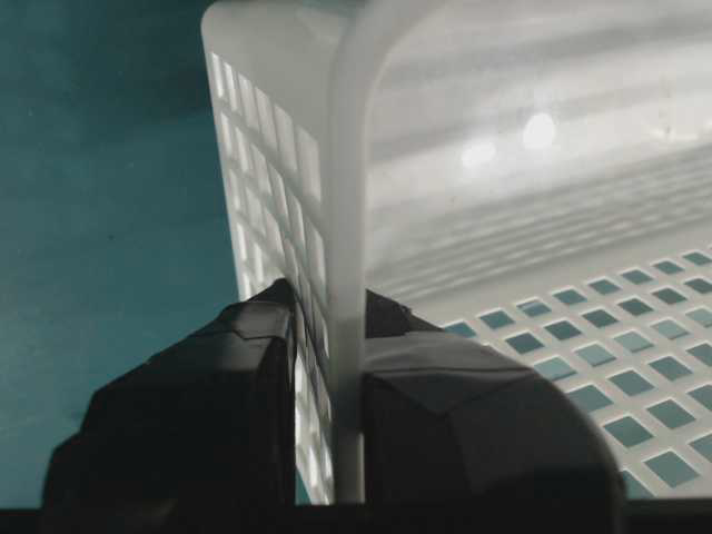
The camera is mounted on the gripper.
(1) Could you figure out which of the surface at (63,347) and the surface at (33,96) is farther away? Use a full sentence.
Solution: In this photo, of the surface at (63,347) and the surface at (33,96), the more distant one is the surface at (63,347).
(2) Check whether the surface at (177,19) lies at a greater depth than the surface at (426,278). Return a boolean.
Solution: False
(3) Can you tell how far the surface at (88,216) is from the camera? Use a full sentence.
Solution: Looking through the camera, the surface at (88,216) is about 223 millimetres away.
